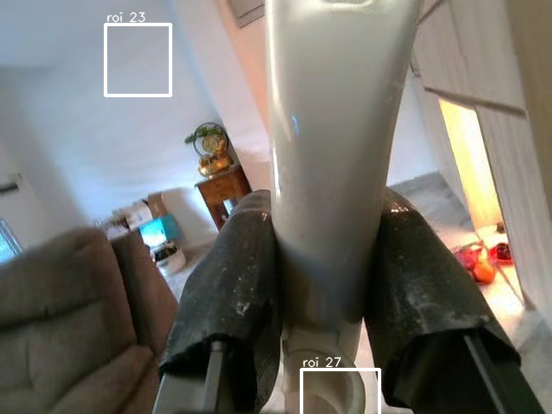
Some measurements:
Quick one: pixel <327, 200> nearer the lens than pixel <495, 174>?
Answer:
Yes
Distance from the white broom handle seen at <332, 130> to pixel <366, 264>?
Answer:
Approximately 27 millimeters
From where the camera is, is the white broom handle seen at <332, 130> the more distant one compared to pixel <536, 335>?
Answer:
No
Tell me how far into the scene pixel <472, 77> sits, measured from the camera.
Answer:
Approximately 1091 millimeters
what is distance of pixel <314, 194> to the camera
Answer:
Approximately 60 millimeters
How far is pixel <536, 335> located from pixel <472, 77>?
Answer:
Approximately 863 millimeters
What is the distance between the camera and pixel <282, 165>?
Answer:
Approximately 62 millimeters
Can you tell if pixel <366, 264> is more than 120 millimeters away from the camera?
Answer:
No
